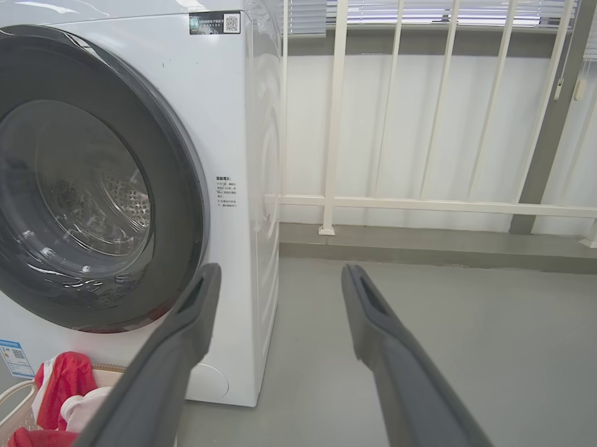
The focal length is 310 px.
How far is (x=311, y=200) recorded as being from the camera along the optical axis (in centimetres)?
139.4

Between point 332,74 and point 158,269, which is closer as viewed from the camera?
point 158,269

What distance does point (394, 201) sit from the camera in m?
1.385

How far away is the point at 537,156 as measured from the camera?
1.395m

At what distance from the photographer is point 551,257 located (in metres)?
1.286

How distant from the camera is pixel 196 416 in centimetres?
59.5

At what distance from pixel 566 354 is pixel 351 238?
79.2 centimetres

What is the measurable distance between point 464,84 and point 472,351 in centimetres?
101.3

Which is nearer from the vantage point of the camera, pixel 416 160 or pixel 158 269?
pixel 158 269

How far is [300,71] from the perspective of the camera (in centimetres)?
129.6

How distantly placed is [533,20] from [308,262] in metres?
1.259

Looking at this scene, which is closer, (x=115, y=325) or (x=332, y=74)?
(x=115, y=325)

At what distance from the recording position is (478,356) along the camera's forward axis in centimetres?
81.8

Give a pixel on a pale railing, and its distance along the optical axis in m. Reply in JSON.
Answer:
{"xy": [334, 125], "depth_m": 1.286}

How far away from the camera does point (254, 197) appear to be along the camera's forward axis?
19.10 inches

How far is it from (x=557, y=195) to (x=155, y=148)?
67.07 inches

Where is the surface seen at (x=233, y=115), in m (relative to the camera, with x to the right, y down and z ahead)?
(-0.090, -0.147, 0.421)

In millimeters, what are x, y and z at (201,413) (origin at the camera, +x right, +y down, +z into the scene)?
(-206, 406, 604)
